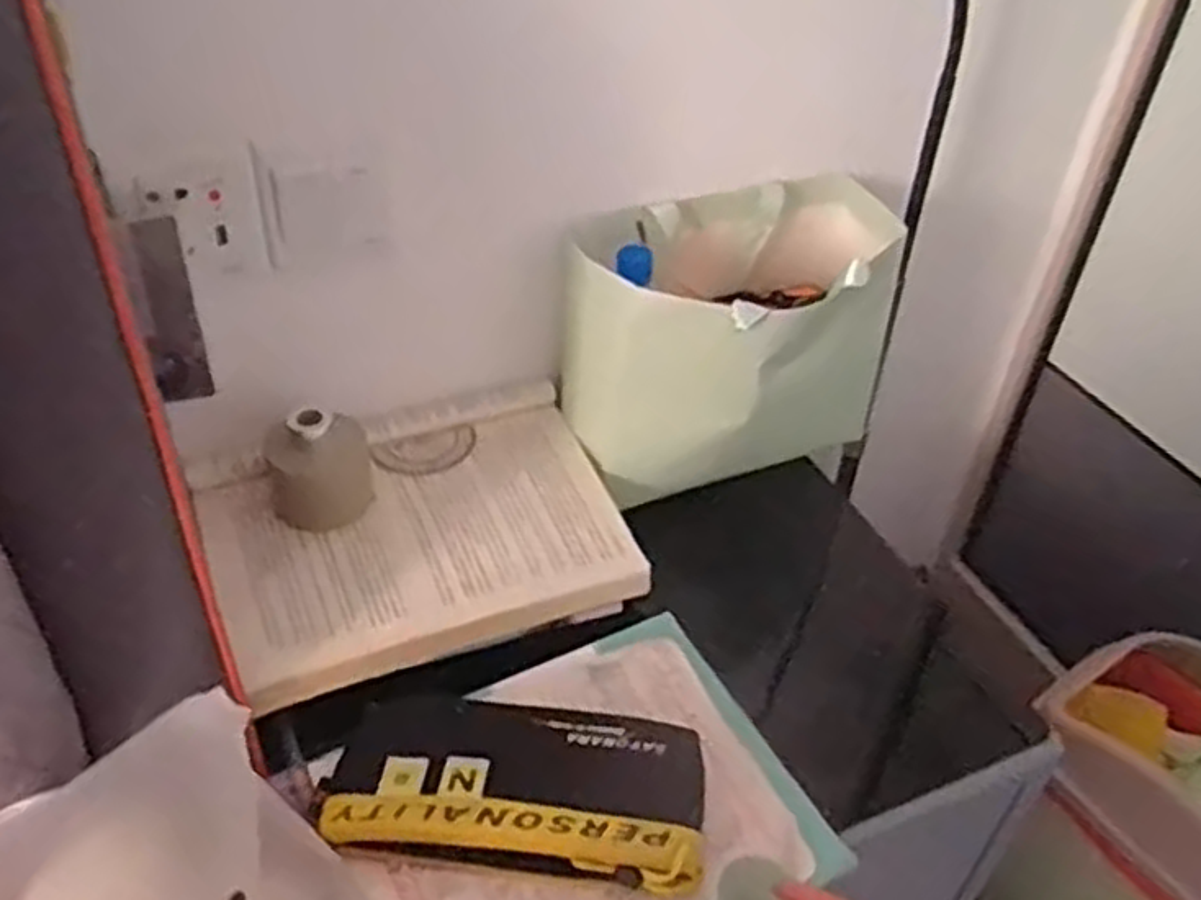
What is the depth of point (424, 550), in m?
0.715
